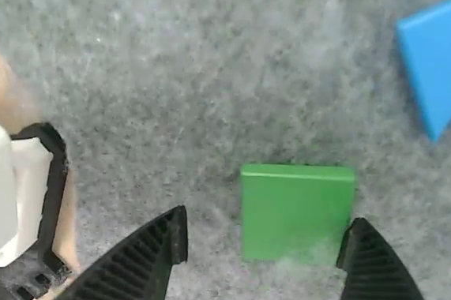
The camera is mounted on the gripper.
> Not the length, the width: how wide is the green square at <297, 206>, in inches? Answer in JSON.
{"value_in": 1.3}
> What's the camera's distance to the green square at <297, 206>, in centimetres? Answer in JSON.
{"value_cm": 11.7}
